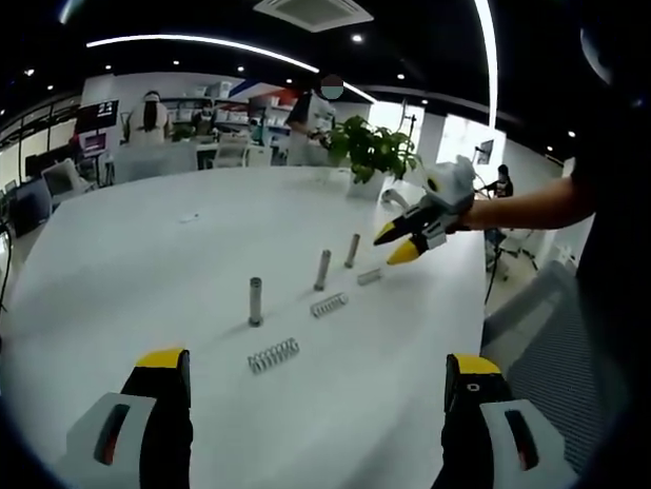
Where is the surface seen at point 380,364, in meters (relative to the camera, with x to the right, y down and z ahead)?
(0.058, 0.123, 0.202)

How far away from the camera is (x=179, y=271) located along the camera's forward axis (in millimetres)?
272

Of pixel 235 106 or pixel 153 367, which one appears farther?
pixel 235 106

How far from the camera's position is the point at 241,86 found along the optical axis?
393.3 cm

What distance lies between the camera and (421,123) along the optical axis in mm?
4553

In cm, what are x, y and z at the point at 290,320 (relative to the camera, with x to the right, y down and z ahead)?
(-4.0, 8.6, 24.0)

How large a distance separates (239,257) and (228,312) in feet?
0.406

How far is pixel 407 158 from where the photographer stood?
2.773 ft

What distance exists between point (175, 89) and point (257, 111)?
2134mm

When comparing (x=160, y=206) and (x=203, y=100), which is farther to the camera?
(x=203, y=100)

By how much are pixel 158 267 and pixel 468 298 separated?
0.521 metres

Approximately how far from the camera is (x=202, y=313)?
21.7cm

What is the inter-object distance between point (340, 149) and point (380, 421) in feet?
2.856

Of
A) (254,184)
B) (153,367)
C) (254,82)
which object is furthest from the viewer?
(254,82)

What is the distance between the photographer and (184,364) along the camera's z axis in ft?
0.270

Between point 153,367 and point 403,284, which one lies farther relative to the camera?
point 403,284

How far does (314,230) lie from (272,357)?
334mm

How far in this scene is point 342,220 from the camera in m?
0.578

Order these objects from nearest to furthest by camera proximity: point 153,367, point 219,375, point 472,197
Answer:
point 153,367, point 219,375, point 472,197

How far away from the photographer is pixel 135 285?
21.9 centimetres

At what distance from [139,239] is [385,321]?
1.461ft

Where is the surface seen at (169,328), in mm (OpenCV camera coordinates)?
(-168, 88, 184)

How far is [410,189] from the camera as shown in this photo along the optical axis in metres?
1.442
